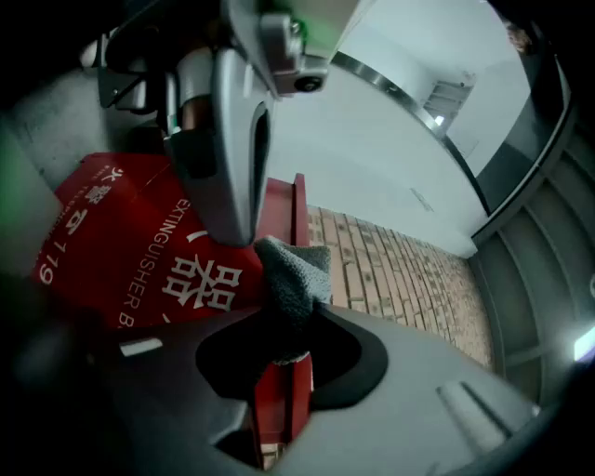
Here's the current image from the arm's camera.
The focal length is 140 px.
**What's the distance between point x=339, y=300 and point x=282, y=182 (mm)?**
321

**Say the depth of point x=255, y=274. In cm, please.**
12.6

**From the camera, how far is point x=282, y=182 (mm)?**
231

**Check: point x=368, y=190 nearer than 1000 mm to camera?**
yes

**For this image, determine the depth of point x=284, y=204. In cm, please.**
19.7

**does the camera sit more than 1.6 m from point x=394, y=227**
no

